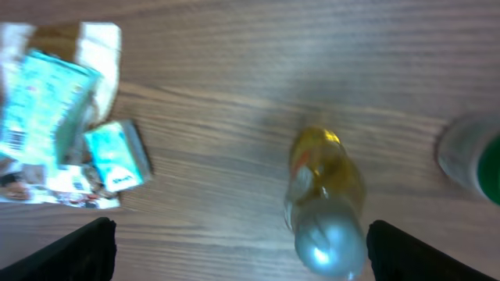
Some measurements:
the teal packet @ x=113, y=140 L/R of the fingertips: left
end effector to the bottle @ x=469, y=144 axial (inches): 4.1
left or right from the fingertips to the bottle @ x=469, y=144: right
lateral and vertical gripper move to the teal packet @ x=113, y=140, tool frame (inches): 5.9 left, 1.8 down
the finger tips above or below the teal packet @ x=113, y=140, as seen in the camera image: below
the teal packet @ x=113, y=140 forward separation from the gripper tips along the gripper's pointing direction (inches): 7.1
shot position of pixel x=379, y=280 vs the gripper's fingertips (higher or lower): lower
